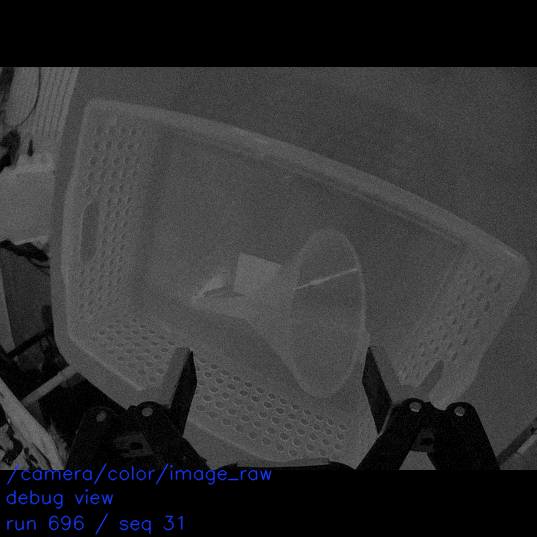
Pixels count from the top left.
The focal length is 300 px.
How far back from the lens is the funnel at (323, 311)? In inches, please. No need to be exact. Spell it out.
Nine inches.
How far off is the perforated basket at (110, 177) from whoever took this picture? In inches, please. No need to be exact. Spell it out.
Eight inches.
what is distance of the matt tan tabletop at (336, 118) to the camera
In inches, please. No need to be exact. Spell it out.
Seven inches.
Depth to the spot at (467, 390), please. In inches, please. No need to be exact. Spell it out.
Eight inches.
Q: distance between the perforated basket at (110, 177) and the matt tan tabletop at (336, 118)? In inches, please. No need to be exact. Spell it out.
Seven inches.
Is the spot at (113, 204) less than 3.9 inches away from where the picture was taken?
No.
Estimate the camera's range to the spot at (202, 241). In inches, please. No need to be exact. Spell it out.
Ten inches.
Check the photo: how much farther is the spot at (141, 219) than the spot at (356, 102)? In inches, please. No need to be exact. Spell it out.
Three inches.
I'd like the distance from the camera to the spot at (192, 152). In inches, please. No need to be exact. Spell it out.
Nine inches.
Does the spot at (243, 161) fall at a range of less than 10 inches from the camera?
Yes.
